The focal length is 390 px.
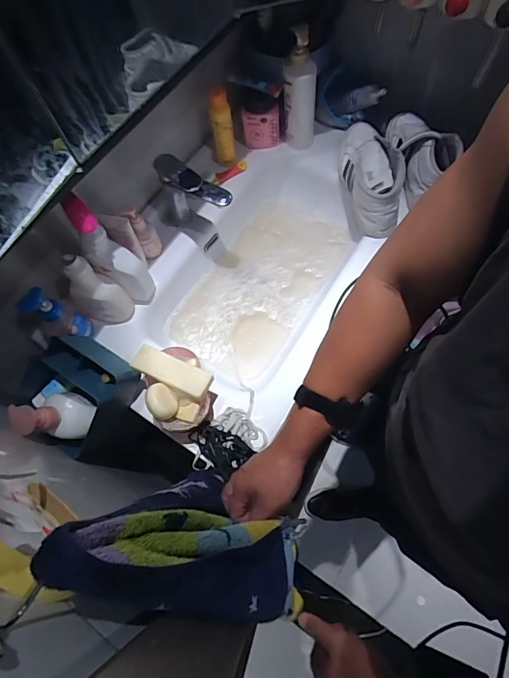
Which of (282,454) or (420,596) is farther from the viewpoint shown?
(420,596)

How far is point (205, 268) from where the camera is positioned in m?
0.939

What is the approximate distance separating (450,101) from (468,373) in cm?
76.4

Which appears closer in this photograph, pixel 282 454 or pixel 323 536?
pixel 282 454

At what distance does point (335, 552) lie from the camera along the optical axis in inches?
52.16

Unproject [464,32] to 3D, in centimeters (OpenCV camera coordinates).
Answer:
(37.9, -55.3, 70.3)

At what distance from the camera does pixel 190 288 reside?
3.060ft

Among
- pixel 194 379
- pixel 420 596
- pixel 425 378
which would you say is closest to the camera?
pixel 425 378

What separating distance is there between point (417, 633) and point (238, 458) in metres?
1.069

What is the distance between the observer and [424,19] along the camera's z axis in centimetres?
73.5

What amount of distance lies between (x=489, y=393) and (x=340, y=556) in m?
1.234

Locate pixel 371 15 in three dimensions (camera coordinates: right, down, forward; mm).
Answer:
(232, -643, 774)

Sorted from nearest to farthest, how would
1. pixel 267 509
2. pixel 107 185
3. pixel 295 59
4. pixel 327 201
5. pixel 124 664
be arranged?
pixel 124 664 → pixel 267 509 → pixel 295 59 → pixel 107 185 → pixel 327 201

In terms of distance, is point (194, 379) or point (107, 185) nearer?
point (194, 379)

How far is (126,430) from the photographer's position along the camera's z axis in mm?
1389

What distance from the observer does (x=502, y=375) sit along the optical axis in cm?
29.1

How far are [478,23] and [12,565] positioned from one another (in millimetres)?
956

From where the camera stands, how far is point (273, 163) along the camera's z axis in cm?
96.3

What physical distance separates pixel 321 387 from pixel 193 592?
0.244 meters

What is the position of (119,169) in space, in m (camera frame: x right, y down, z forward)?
(-0.299, -0.375, 0.864)

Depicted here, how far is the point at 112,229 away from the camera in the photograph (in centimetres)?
72.8

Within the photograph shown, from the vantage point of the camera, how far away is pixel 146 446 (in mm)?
1426

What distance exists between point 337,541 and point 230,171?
1.217 meters
